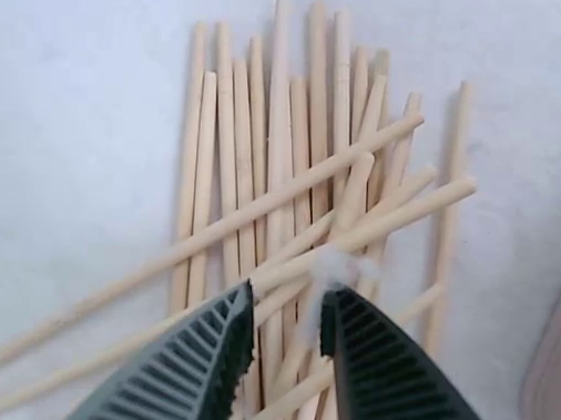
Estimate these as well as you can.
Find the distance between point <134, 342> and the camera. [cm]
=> Around 17.1 cm.
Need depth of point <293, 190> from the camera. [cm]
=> Around 16.4 cm.
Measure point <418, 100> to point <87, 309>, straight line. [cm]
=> Around 13.4 cm.
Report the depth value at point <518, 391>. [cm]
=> Around 16.8 cm.
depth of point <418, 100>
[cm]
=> Around 17.0 cm.
